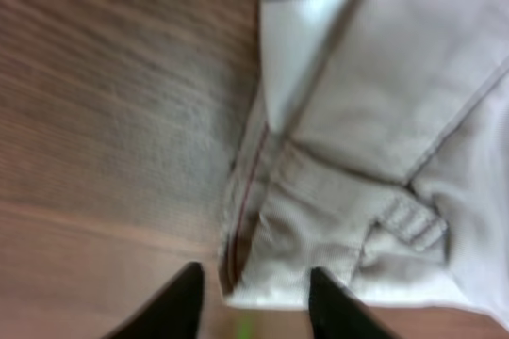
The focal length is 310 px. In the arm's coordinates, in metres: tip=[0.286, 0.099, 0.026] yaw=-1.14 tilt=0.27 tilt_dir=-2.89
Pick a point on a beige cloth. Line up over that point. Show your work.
Beige cloth: pixel (394, 189)
Going straight down, the gripper lands at: (262, 189)
Gap right in the image ≈ 0.053 m
Gap up in the image ≈ 0.002 m
Image right, in the arm's axes = (cos(yaw), sin(yaw)) = (cos(-1.14), sin(-1.14)) = (0.418, -0.909)
Image up, in the arm's axes = (-sin(yaw), cos(yaw)) = (0.909, 0.418)
Move = gap right × image right + gap up × image up = 0.053 × (0.418, -0.909) + 0.002 × (0.909, 0.418) = (0.024, -0.047) m
Target = tip + move = (0.286, 0.099) + (0.024, -0.047) = (0.310, 0.052) m
Length of the move = √(0.024² + (-0.047)²) = 0.053 m
Lined up before moving (within 0.02 m)? 0.053 ≥ 0.02, so no
